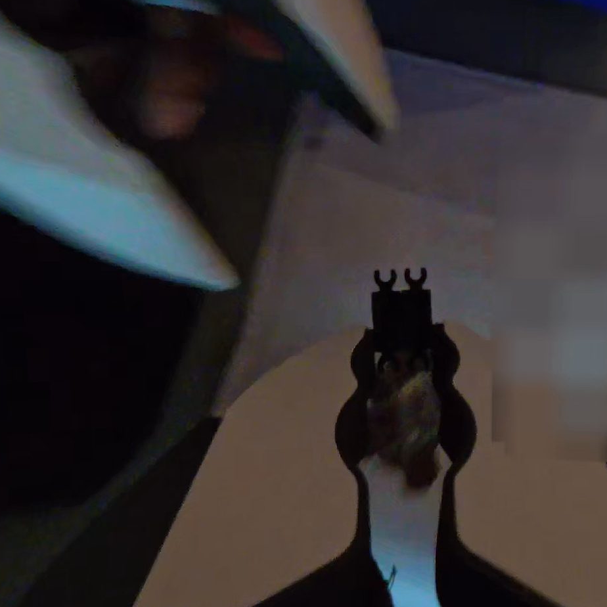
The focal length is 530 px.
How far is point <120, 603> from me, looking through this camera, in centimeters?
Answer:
6.6cm.
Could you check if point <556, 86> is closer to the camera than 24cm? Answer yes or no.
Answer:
Yes.
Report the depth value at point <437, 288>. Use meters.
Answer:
0.181m.
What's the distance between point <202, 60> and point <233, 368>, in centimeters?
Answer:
9.1cm.
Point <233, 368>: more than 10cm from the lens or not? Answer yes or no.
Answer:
Yes.
